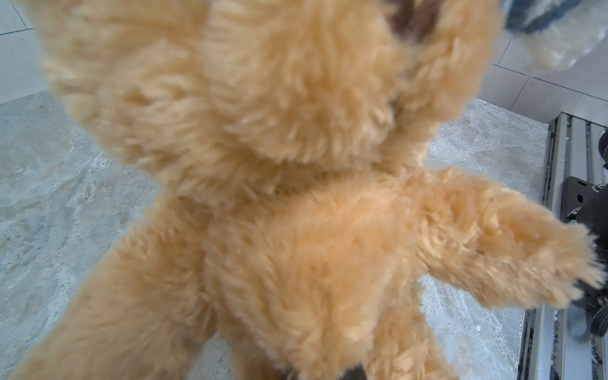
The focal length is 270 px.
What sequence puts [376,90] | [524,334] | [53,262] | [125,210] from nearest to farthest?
[376,90] < [524,334] < [53,262] < [125,210]

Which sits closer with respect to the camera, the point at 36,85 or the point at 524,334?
the point at 524,334

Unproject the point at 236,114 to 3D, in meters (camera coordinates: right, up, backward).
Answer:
(-0.014, 0.015, -0.060)

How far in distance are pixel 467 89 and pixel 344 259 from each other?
50mm

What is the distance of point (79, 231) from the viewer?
0.977 ft

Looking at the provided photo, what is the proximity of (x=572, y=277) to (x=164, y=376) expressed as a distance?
4.89 inches

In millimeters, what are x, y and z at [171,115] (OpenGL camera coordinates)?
(-30, 16, -64)

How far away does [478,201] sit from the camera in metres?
0.093

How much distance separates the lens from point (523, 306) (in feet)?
0.286

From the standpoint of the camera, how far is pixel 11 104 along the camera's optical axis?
443mm

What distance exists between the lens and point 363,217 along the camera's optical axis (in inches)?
2.90

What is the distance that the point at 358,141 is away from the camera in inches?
2.35

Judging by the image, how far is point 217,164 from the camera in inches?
2.70

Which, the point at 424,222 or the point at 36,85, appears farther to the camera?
the point at 36,85

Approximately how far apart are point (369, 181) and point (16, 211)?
399 mm

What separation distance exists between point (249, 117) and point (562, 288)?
0.103 meters

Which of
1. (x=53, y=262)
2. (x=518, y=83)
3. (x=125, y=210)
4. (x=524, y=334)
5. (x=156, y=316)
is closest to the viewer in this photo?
(x=156, y=316)

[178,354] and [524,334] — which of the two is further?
[524,334]

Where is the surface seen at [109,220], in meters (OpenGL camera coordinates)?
(-0.206, -0.030, -0.307)

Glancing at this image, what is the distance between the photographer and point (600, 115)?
0.466 meters

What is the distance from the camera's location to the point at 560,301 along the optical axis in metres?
0.080

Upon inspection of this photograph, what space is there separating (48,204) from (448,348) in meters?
0.429

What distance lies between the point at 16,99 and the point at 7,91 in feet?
0.044
